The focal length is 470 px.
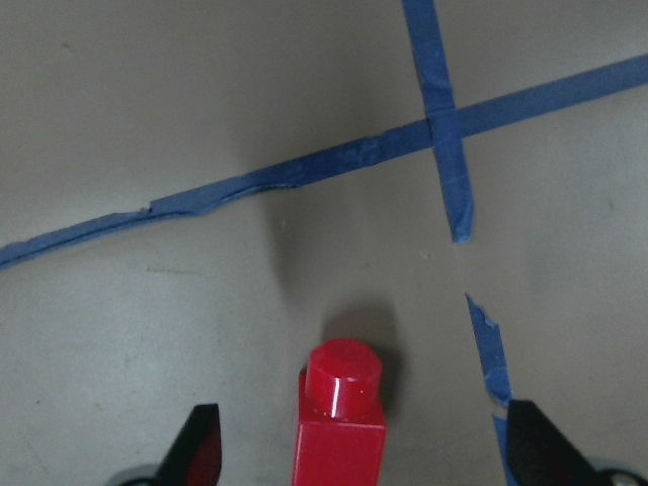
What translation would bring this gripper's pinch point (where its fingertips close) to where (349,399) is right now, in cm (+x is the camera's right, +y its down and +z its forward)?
(-0.4, -0.4, 0.2)

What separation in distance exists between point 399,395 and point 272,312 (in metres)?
0.065

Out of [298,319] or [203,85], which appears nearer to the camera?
[203,85]

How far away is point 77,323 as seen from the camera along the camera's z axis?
7.07 inches

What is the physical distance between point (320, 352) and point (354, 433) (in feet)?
0.098

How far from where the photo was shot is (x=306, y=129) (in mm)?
163

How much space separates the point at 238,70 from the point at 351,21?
0.040 metres

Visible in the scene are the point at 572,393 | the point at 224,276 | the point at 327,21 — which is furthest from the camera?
the point at 572,393

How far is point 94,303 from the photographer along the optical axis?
0.582 ft

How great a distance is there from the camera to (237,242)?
0.174 metres

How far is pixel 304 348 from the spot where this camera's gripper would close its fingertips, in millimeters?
38

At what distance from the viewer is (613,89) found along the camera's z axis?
0.164 meters

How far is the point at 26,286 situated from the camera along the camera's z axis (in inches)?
6.85

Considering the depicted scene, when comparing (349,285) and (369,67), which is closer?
(369,67)

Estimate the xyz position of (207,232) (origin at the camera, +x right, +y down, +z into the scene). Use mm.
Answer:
(-43, -4, 172)

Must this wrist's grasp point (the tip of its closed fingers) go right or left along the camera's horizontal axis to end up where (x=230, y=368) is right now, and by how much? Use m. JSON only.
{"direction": "left", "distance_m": 0.050}

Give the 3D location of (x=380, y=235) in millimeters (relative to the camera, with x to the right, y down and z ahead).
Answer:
(20, -3, 176)

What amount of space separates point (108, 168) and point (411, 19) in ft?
0.374

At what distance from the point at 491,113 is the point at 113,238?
0.465 ft

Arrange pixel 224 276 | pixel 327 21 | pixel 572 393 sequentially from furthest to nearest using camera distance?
pixel 572 393 > pixel 224 276 > pixel 327 21

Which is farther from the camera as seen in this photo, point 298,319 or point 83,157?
point 298,319

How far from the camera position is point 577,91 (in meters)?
0.164

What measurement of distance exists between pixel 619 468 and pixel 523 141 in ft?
0.532

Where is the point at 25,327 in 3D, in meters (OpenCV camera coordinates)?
(-0.115, 0.032, 0.179)

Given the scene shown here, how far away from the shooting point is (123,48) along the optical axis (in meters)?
0.152

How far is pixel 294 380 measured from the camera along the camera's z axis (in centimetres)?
19.2

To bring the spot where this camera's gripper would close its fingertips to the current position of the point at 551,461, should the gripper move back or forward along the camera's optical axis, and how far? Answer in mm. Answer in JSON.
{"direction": "back", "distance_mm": 44}
